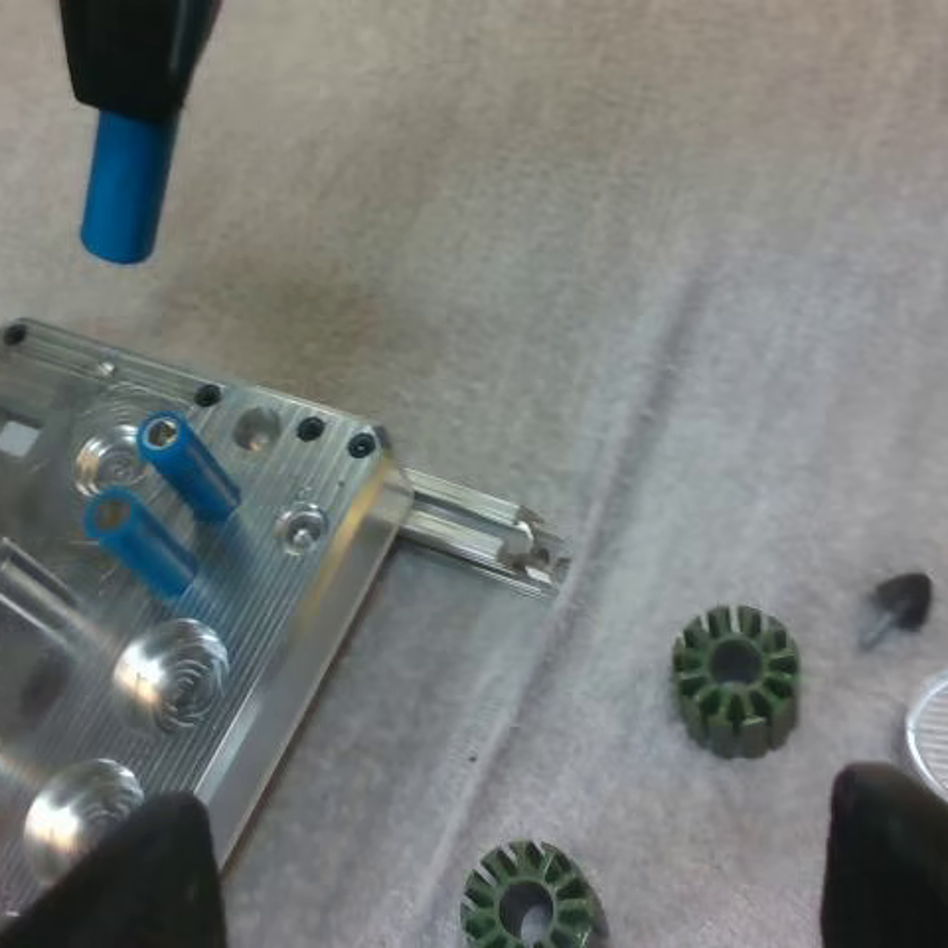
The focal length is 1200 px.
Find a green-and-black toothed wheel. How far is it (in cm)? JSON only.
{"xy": [737, 666], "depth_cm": 38.7}
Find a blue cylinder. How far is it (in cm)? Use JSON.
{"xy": [119, 522], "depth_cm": 37.9}
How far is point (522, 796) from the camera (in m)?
0.42
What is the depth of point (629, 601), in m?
0.44
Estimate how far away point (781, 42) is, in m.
0.56
